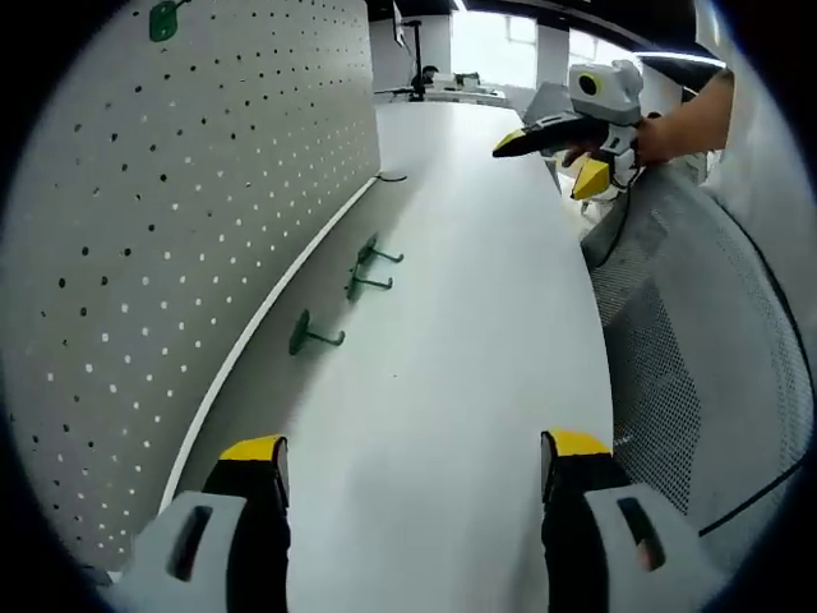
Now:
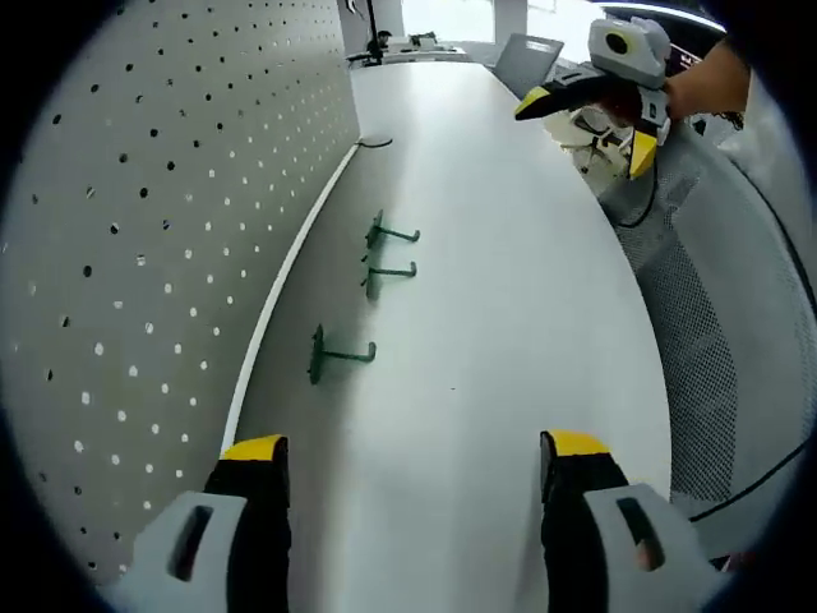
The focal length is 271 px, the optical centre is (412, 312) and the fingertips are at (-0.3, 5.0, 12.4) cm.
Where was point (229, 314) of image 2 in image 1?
[225, 311]
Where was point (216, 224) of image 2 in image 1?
[228, 237]
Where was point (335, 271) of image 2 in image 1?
[328, 280]
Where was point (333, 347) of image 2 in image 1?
[314, 329]
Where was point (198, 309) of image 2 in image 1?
[202, 300]
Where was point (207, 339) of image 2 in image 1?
[205, 324]
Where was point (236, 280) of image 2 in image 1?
[237, 284]
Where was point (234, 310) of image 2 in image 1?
[229, 309]
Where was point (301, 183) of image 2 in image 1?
[318, 204]
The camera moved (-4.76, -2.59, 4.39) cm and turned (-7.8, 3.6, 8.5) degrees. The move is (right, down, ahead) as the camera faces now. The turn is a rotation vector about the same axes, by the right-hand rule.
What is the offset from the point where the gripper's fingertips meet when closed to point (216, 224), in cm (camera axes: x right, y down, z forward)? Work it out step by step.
In image 1: (228, 237)
Lens distortion: too large to triangulate
Depth by eye ≈ 14.1 cm
Right of the camera ≈ -13.3 cm
Down from the camera ≈ -6.0 cm
From the fingertips = (right, down, depth) − fingertips = (-13.3, -6.0, 14.1) − (-0.3, 5.0, 12.4) = (-13.0, -11.0, 1.7) cm
If I closed now, would that point be between the fingertips? no
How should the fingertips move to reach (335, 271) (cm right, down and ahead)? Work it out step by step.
In image 1: (328, 280)
Lens distortion: small
Without the rotation = (328, 280) rotated by (7.8, -3.6, -8.5) degrees = (300, 256)
Shift in x = 300 − 335 = -35 px
Pixels from centre = 300 − 412 = -112 px
Depth = (focal length × move right − pixels from centre × move ahead) ÷ shift = (271 × (-4.76) − (-112) × 4.39) ÷ (-35) = (-1289.96 − (-491.68)) ÷ (-35) = -798.28 ÷ (-35) = 22.8 cm
Right of the camera ≈ -6.7 cm
Down from the camera ≈ -3.6 cm
From the fingertips = (right, down, depth) − fingertips = (-6.7, -3.6, 22.8) − (-0.3, 5.0, 12.4) = (-6.4, -8.6, 10.4) cm
If I closed now, would that point be between the fingertips? no
